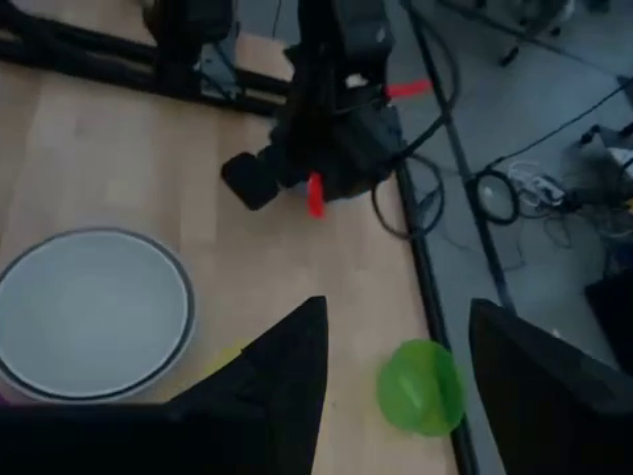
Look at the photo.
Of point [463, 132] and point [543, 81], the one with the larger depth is point [543, 81].
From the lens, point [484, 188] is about 6.5 ft away.
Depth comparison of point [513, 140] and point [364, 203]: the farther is point [513, 140].
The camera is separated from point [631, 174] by 7.4 ft.
